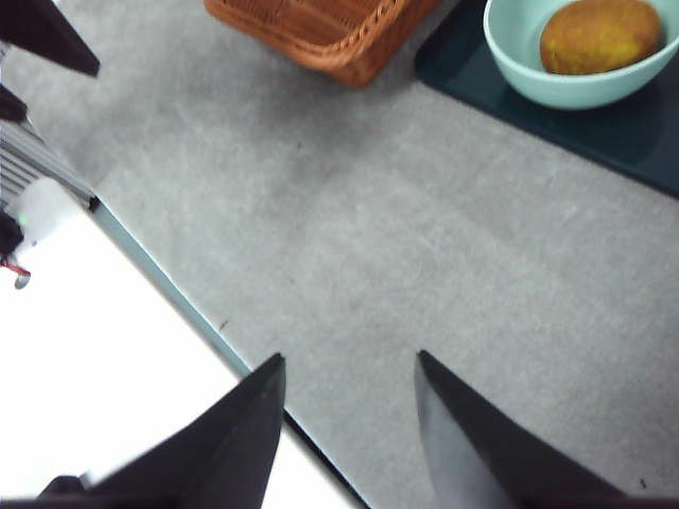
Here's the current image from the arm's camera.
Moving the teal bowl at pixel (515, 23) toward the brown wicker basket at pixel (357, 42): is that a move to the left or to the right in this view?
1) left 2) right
1
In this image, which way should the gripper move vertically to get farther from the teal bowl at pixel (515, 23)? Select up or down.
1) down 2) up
1
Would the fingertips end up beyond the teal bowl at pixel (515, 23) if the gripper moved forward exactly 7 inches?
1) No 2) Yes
1
